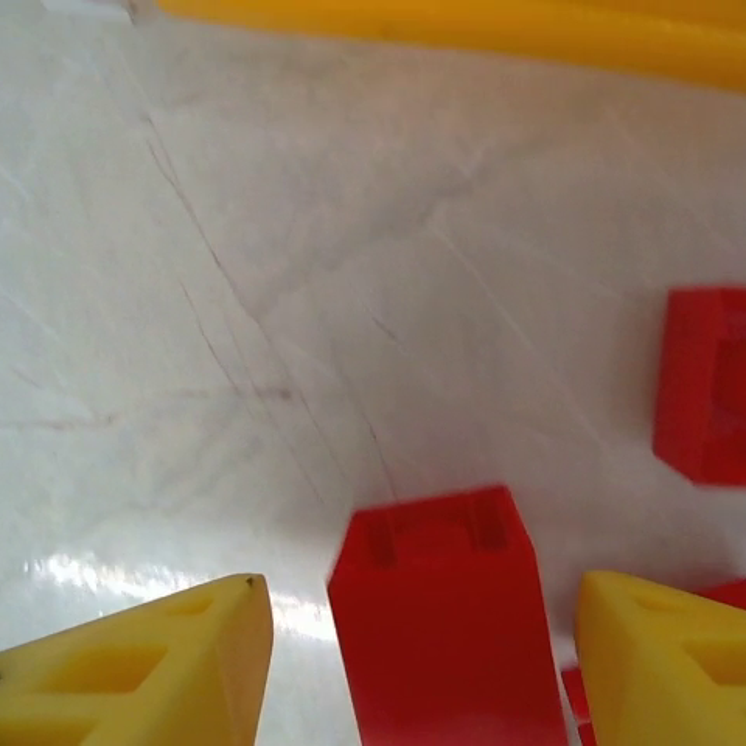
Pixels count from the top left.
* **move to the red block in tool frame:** right 3 millimeters; down 4 millimeters; back 4 millimeters
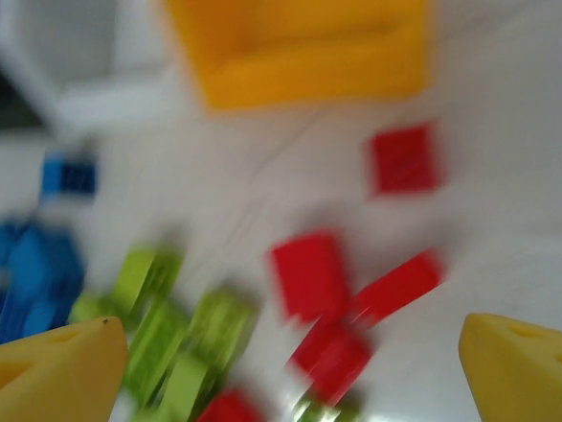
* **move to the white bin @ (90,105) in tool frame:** left 129 millimeters; up 16 millimeters; forward 174 millimeters
